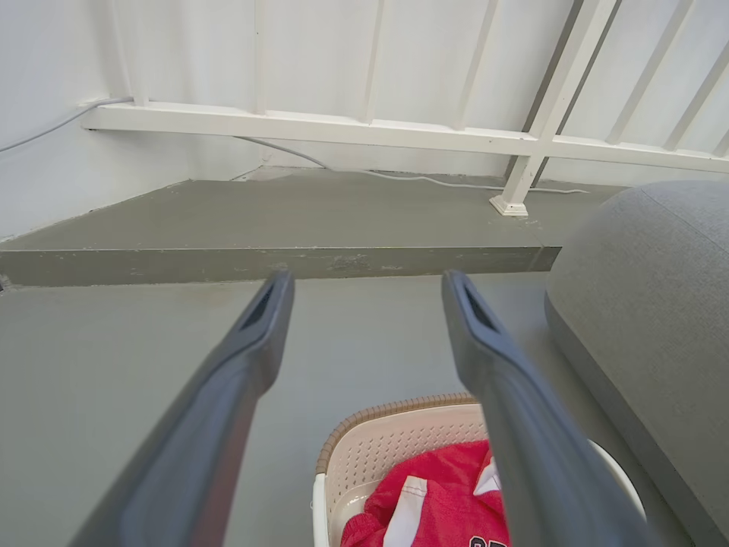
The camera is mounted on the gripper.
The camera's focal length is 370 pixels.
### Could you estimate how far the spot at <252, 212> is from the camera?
about 28.4 inches

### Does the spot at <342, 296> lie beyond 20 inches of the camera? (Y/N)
Y

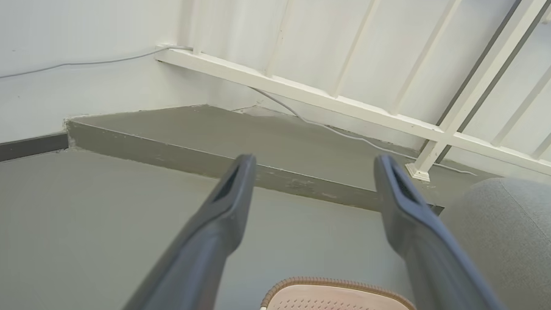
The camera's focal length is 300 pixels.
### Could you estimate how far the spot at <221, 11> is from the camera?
about 31.1 inches

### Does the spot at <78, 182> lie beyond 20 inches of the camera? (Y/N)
Y

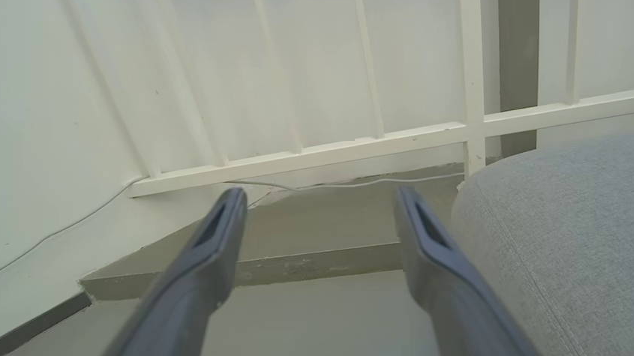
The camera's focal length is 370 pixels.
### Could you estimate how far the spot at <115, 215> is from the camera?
about 36.6 inches

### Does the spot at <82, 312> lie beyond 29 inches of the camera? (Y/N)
Y

